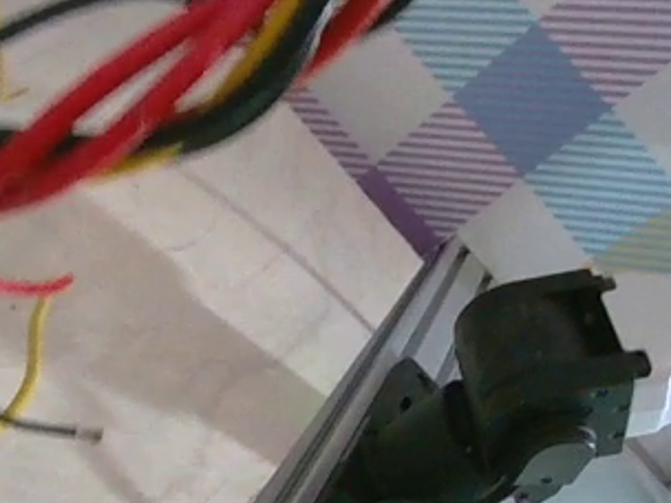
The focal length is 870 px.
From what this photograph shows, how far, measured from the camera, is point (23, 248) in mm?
384

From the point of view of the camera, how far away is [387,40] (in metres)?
0.710

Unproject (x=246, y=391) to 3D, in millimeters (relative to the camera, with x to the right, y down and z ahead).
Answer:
(-45, 71, 433)

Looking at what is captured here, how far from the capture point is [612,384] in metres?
0.359

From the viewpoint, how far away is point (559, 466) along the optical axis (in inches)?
14.81

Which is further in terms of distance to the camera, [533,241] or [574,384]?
[533,241]

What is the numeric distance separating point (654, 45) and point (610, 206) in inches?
5.02

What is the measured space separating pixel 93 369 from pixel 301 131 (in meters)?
0.325

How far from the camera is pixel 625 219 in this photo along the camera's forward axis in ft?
2.291

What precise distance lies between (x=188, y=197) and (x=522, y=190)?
32.3 centimetres

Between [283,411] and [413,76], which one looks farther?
[413,76]

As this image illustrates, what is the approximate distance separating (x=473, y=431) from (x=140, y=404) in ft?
0.508

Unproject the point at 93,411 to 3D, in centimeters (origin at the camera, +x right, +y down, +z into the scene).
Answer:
(-10.1, 6.7, 35.7)

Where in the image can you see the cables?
(71, 115)

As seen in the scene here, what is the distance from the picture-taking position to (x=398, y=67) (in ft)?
2.343

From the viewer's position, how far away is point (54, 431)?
33.7 cm

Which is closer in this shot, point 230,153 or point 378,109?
point 230,153

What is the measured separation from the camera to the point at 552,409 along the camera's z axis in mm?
366
